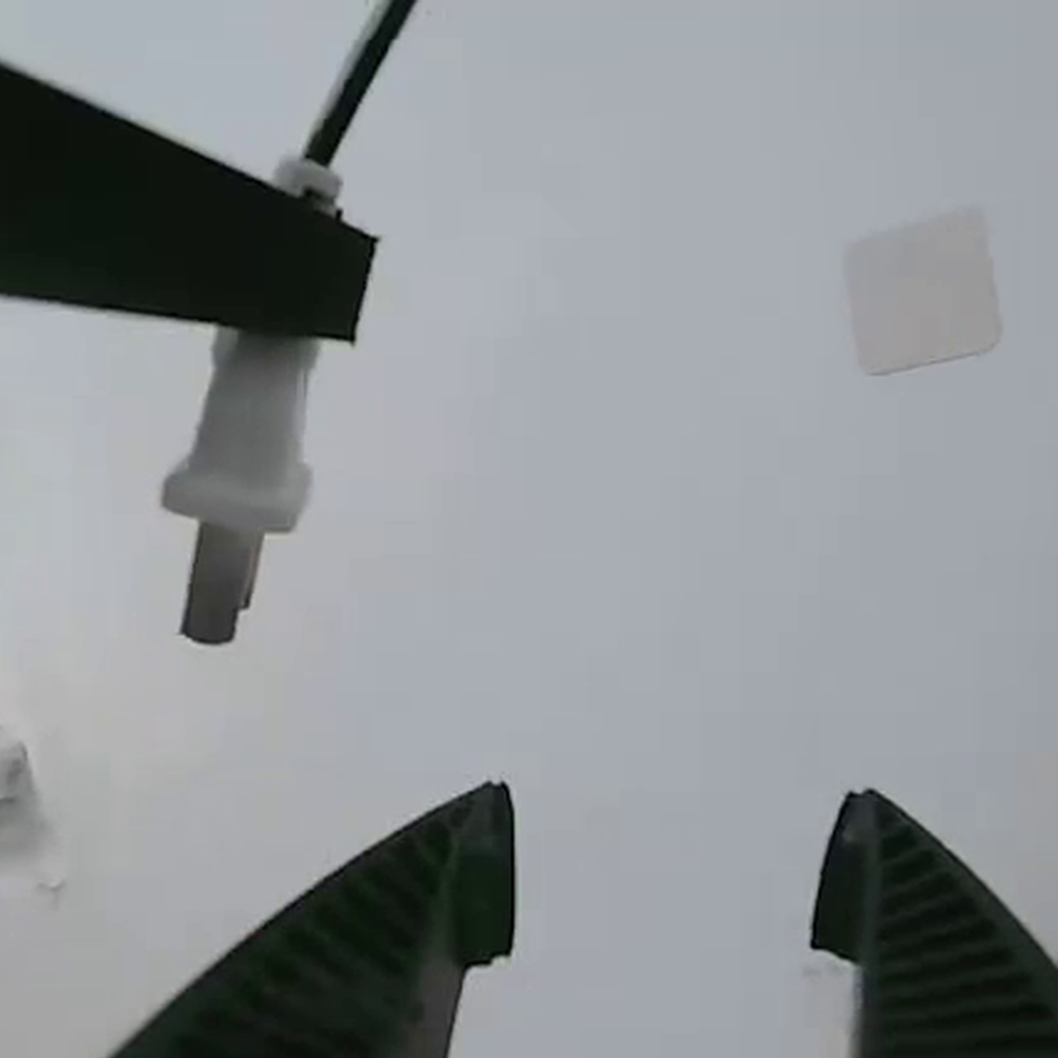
The segment joining the white square @ (925, 290) and the held plug @ (241, 483) has a length of 0.371 metres.
From the image, the width of the white square @ (925, 290) is estimated at 0.054 metres.
As for the white square @ (925, 290) and the held plug @ (241, 483), the farther away is the white square.
